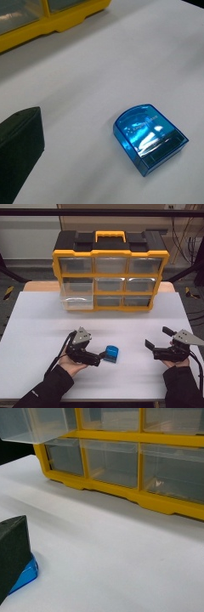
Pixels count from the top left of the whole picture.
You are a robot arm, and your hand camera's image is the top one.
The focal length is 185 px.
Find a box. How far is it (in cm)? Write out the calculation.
Location: (150, 138)
Edge pixels: (129, 108), (167, 160)
Size in pixels = sqrt((167 - 129)^2 + (160 - 108)^2) = 64 px
Physical size: about 5.9 cm
Depth = focal length * physical size / size in pixels = 185 * 5.9 / 64 = 17.1 cm
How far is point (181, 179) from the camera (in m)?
0.166
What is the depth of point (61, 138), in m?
0.182
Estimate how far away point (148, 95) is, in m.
0.227
